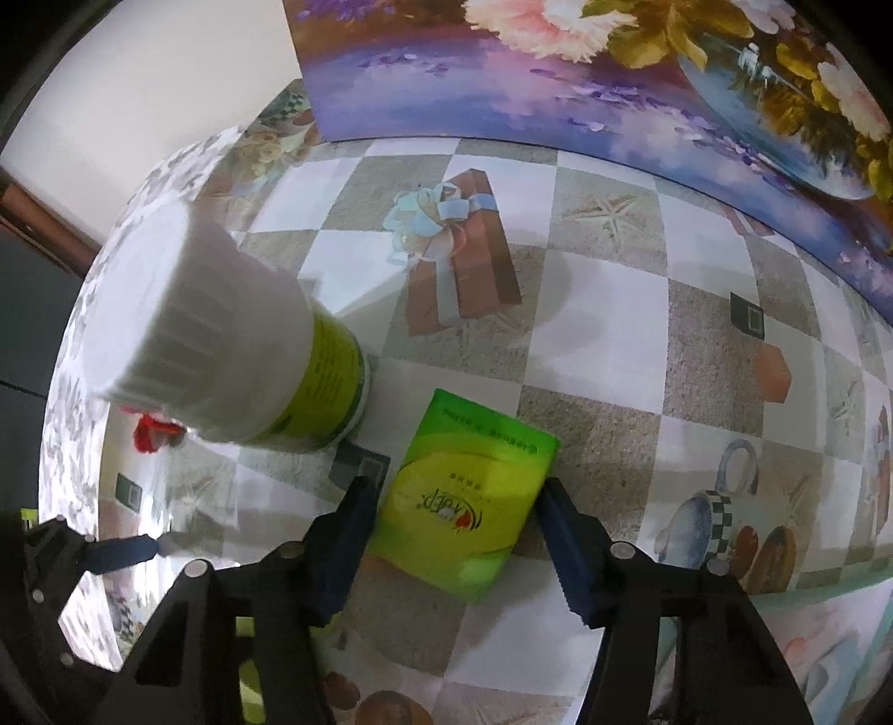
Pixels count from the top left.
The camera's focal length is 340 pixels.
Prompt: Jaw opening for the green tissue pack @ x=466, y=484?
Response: 4.4 centimetres

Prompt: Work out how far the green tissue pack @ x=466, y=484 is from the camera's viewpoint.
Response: 10.7 centimetres

